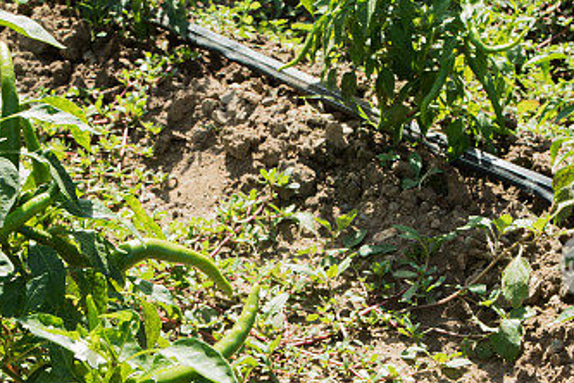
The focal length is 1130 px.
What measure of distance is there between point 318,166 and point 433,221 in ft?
1.59

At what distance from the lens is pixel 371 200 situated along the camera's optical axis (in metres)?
3.91

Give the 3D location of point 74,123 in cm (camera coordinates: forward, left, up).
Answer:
(212, 40, 13)

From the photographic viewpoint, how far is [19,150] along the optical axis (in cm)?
213

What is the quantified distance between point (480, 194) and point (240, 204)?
0.82 metres

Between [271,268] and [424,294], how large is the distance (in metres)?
0.49

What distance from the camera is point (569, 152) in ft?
11.9

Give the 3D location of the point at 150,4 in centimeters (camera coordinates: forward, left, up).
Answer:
(461, 55, 75)

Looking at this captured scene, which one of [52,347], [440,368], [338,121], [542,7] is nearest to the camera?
[52,347]

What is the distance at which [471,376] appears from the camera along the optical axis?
3.33 meters

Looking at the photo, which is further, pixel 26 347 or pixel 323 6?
pixel 323 6

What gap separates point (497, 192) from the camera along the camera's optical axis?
3861 millimetres

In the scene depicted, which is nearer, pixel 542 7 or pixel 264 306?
pixel 264 306

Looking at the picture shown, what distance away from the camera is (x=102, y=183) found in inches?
158

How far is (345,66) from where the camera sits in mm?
4432

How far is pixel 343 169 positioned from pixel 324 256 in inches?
16.8

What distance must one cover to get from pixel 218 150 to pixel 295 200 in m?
0.40

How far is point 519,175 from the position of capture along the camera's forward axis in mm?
3831

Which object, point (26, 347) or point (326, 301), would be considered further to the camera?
point (326, 301)

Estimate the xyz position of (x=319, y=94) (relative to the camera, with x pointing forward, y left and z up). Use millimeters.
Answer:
(4202, -120, 357)

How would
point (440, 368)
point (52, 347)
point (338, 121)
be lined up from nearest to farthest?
point (52, 347), point (440, 368), point (338, 121)

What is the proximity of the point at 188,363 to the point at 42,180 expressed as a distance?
446 mm

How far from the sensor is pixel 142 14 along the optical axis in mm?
4540
